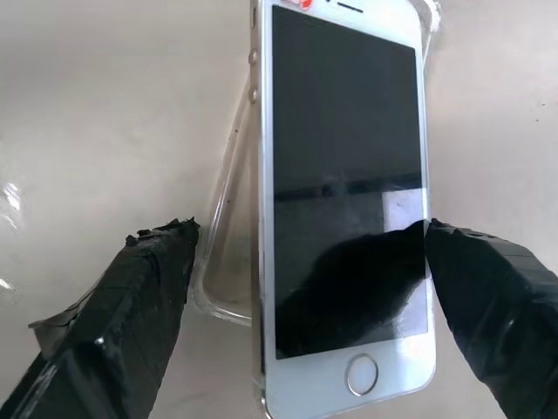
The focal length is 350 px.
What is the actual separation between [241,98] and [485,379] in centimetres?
9.5

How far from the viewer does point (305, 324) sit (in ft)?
0.272

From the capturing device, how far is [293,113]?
8.8 cm

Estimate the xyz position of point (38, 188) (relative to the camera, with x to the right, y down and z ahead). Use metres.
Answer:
(-0.064, -0.005, 0.092)

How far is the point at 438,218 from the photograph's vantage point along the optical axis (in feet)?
0.392

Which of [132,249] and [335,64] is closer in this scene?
[132,249]

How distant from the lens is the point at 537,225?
0.126m

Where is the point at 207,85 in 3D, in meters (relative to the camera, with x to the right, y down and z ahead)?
(-0.020, -0.038, 0.105)

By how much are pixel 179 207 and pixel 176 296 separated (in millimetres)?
28

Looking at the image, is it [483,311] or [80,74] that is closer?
[483,311]

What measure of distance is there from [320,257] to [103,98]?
0.076 metres

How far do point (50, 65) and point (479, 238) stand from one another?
12.1cm

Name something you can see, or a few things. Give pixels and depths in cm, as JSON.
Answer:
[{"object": "phone", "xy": [344, 175], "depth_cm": 9.2}, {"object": "case", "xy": [229, 218], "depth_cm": 10.2}]

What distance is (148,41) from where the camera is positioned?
0.337 ft

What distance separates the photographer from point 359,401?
3.46 inches

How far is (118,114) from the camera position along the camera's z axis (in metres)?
0.099

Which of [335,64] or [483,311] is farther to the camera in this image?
[335,64]

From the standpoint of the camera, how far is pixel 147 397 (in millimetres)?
64
